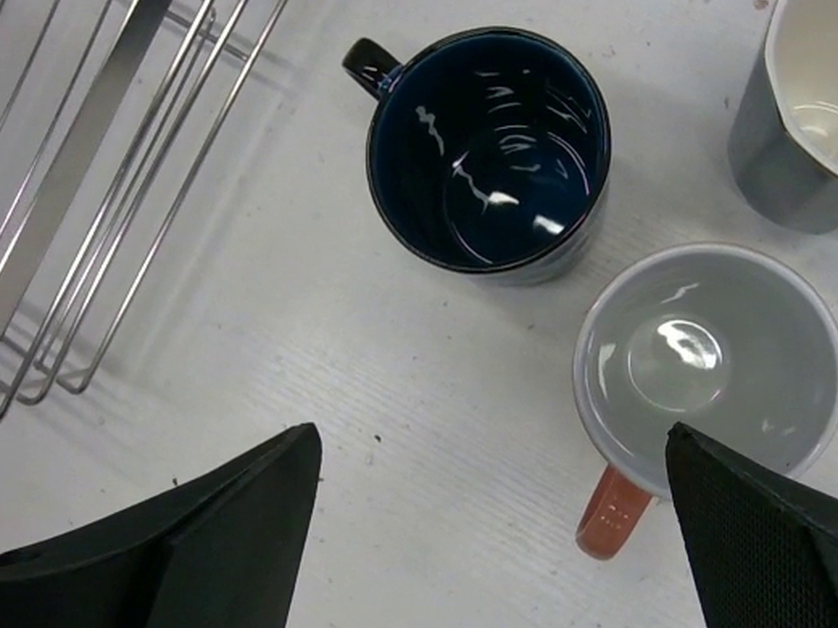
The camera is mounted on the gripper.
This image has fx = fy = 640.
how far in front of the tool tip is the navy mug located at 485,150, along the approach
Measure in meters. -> Roughly 0.182m ahead of the tips.
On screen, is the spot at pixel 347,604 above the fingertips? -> No.
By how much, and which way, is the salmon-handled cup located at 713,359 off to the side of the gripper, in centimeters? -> Should be 10.2cm right.
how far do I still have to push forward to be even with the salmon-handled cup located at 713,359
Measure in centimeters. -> Approx. 10.0cm.
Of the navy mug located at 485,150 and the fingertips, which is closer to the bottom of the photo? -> The fingertips are nearer the bottom of the photo than the navy mug located at 485,150.
